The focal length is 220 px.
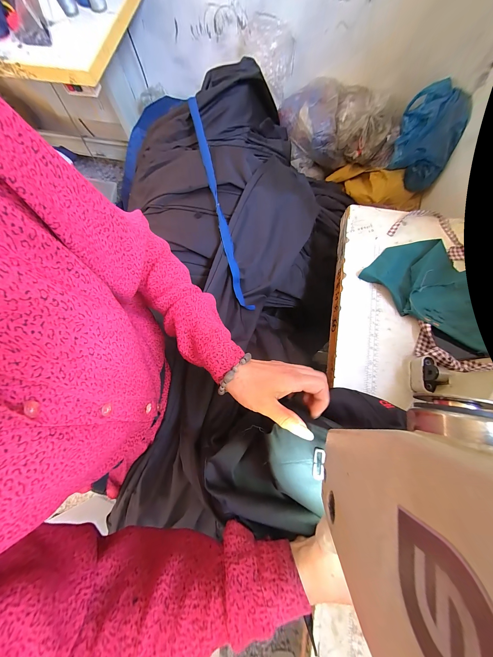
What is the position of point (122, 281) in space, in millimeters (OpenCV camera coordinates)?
(-149, -56, 268)

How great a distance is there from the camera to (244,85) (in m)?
0.545

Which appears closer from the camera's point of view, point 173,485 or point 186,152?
point 173,485

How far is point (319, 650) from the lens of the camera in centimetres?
30.4

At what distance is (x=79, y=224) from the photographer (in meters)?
0.200

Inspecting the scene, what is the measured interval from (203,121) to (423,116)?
0.934 metres

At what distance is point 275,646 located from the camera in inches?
33.59

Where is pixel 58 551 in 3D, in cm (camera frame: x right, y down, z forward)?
(-20.2, 24.0, 24.0)

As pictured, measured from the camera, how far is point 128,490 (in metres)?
0.415

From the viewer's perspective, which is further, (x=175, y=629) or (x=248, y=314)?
(x=248, y=314)

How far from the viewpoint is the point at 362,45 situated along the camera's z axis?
86.2 cm

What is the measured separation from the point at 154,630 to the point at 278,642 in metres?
1.161

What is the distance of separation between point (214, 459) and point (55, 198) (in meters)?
0.326

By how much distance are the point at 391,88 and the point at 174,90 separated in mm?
1066

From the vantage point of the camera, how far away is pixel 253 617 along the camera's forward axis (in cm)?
19.6

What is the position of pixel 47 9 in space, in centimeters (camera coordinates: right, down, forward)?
(-62.2, -100.1, 69.9)

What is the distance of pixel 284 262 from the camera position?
528 mm

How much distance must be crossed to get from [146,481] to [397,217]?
2.431 feet

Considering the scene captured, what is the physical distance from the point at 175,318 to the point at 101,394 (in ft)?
0.385

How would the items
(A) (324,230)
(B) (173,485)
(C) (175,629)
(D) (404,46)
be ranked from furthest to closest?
(D) (404,46) → (A) (324,230) → (B) (173,485) → (C) (175,629)

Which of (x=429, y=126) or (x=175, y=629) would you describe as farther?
(x=429, y=126)

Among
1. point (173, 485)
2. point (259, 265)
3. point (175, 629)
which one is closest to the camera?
point (175, 629)

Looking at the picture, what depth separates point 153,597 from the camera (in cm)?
21.3
